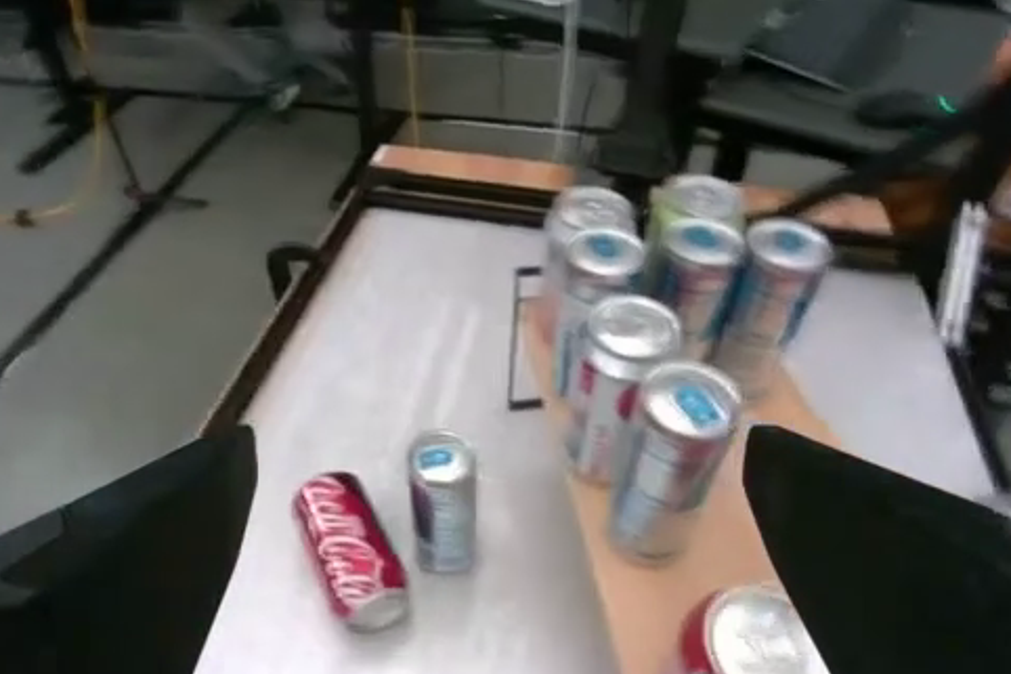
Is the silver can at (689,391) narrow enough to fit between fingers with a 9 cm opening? Yes.
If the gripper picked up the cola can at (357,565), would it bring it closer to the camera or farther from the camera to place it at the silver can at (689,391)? Closer.
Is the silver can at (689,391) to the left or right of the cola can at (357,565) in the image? Right.
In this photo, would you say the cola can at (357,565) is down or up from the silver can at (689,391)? Down.
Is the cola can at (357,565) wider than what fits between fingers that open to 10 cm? No.
